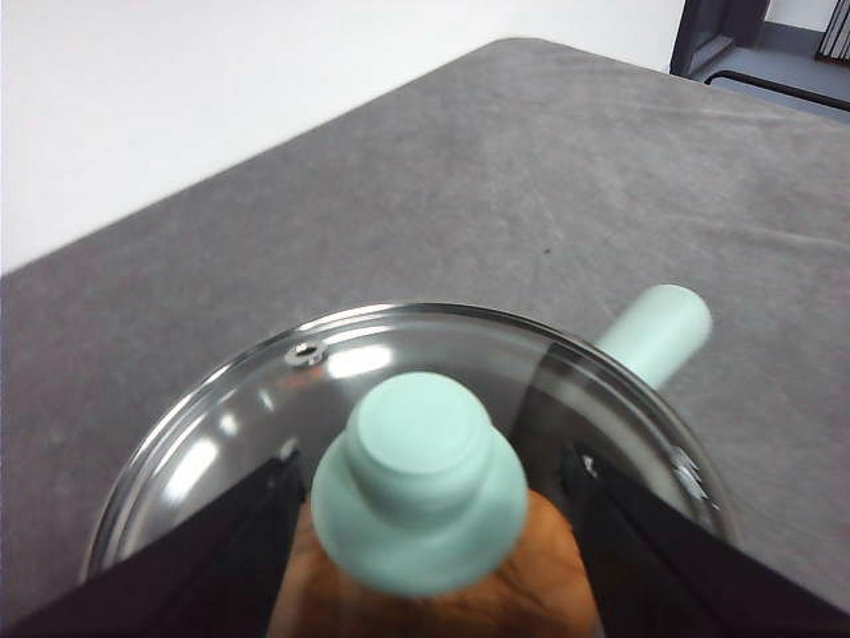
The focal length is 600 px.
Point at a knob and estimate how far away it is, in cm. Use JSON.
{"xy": [419, 481], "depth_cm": 11.6}
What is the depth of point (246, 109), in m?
0.532
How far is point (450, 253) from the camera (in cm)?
45.9
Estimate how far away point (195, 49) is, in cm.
47.3
